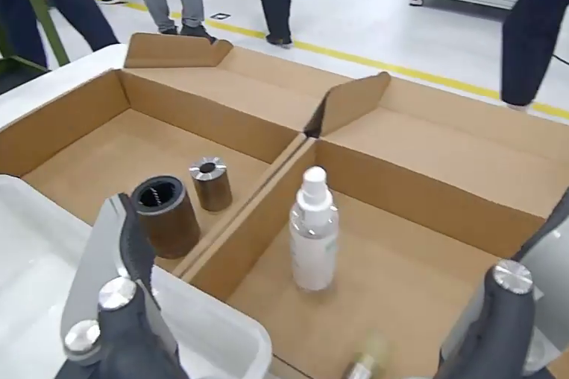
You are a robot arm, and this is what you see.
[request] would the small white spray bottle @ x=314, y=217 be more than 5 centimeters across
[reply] no
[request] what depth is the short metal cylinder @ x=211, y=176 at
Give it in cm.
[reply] Depth: 37.4 centimeters.
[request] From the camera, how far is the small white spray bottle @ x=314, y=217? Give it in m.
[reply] Looks like 0.265 meters.
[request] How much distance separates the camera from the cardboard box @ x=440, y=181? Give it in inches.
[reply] It's roughly 13.8 inches from the lens.
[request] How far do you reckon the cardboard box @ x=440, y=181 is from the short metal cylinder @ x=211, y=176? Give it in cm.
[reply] Just about 23.5 centimeters.
